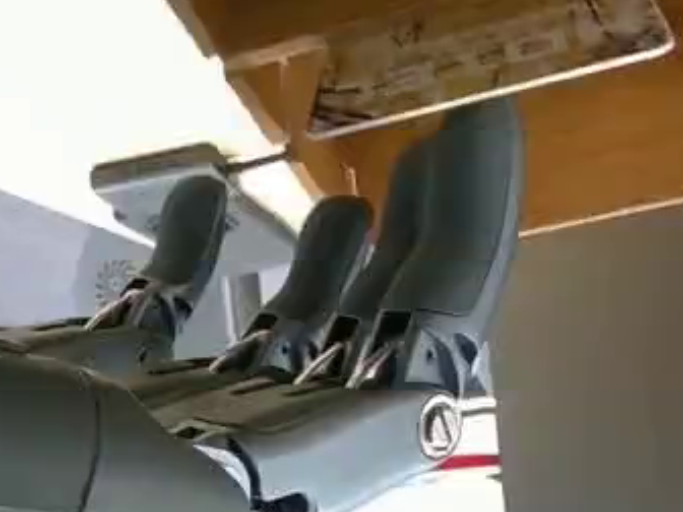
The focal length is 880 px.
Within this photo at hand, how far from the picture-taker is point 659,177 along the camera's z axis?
179 millimetres

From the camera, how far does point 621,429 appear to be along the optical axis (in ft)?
0.956

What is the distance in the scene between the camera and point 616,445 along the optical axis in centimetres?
29.0

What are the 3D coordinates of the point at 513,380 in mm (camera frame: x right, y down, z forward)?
(62, 44, 316)

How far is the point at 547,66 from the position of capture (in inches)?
4.89

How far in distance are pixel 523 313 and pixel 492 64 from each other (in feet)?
0.674

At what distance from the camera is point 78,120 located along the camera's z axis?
1.416ft

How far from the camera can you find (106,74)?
0.393 meters

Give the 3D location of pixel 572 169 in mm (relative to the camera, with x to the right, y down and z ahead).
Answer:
(50, -19, 187)

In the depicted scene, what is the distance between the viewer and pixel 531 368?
314 mm

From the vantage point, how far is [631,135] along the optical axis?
184mm

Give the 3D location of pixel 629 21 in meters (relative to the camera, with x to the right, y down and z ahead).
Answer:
(0.042, -0.035, 0.126)

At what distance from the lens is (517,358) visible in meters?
0.318
